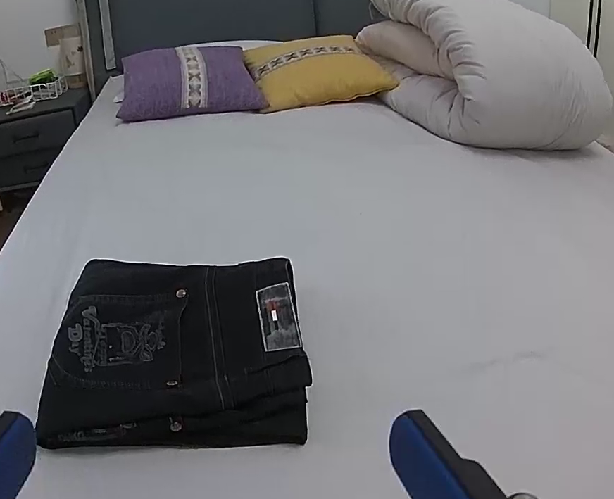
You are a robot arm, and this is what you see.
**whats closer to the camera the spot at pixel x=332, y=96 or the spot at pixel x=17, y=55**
The spot at pixel x=332, y=96.

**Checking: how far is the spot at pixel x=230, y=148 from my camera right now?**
Roughly 946 mm.

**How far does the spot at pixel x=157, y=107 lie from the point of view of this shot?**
Roughly 1157 mm.

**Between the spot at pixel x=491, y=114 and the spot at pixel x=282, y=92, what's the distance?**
Roughly 609 mm.

